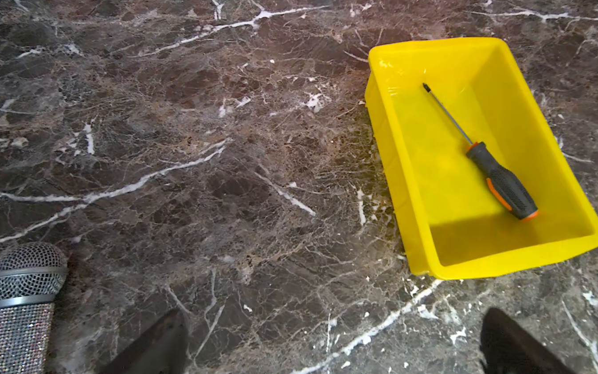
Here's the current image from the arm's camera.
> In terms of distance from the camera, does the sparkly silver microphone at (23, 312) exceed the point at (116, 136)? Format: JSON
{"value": false}
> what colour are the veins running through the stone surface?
white
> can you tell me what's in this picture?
a yellow bin with a screwdriver inside sits on a dark marbled surface, with a sparkly silver microphone partly in view at the left edge.
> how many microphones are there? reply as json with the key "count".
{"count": 1}
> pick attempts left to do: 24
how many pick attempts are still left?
there are 24 pick attempts left.
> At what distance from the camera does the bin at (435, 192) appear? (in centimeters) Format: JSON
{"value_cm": 34.1}
